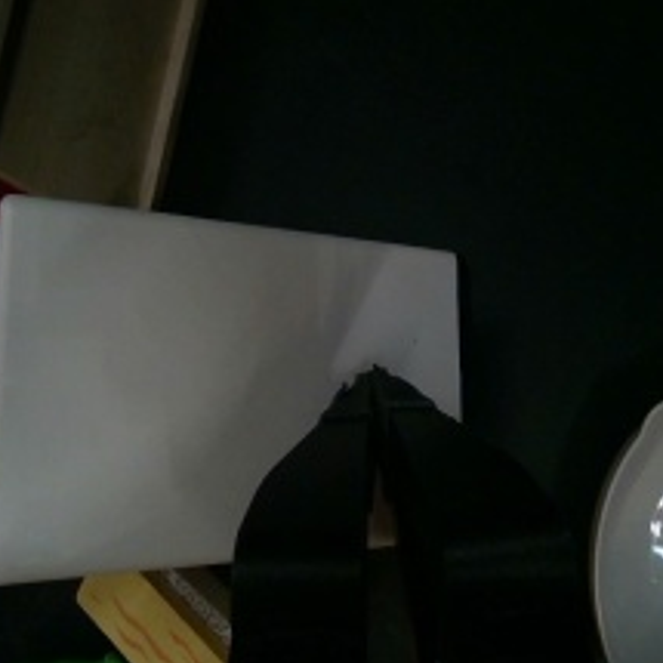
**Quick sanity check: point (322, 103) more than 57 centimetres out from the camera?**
Nope

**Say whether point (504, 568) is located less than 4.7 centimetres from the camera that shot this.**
Nope

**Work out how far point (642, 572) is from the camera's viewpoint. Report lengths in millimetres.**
The depth is 185 millimetres.

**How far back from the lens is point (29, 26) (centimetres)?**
Somewhere near 16.7 centimetres.

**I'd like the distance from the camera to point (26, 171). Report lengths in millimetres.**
That's 175 millimetres.

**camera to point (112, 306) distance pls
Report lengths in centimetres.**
Maybe 11.6 centimetres.

